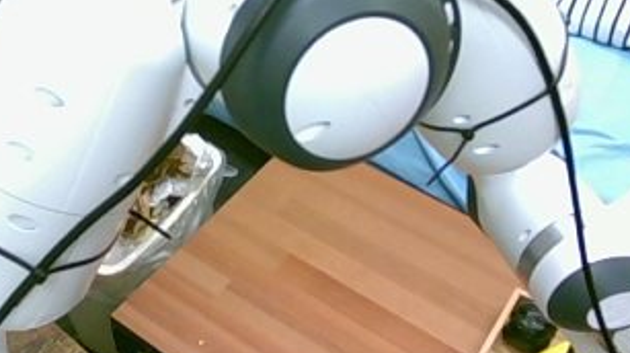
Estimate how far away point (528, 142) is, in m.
0.494
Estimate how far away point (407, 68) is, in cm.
37.1
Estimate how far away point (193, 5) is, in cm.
40.2
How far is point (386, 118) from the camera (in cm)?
38.3
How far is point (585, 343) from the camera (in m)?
0.810
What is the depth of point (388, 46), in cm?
35.9
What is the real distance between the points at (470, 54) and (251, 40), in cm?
15.3
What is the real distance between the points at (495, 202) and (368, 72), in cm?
39.3
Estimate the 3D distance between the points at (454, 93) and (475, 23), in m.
0.046
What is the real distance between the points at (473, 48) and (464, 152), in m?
0.084
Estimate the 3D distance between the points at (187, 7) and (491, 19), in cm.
16.4
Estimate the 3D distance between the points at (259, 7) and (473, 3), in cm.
13.9
